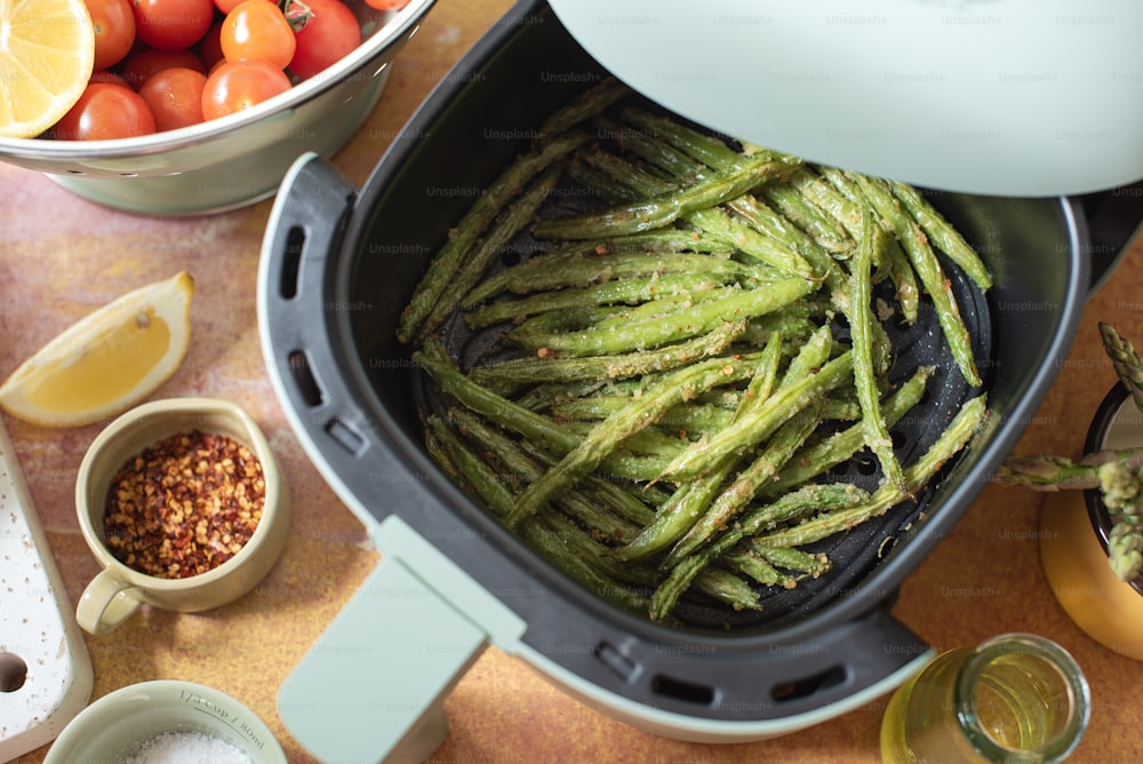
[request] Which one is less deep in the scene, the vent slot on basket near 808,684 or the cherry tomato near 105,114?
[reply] vent slot on basket
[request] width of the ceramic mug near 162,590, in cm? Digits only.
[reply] 7.2
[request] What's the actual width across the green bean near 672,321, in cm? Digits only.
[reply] 0.9
